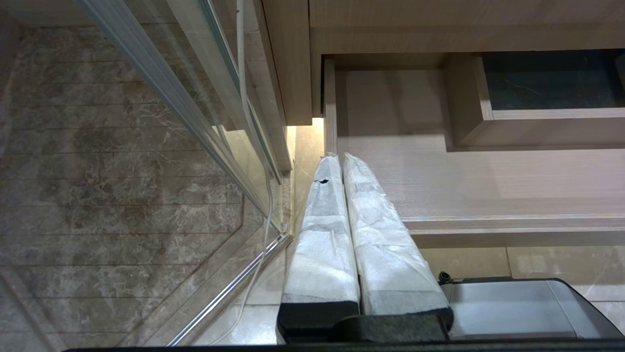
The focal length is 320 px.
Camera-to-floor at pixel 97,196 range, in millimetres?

882

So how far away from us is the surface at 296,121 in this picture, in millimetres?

710

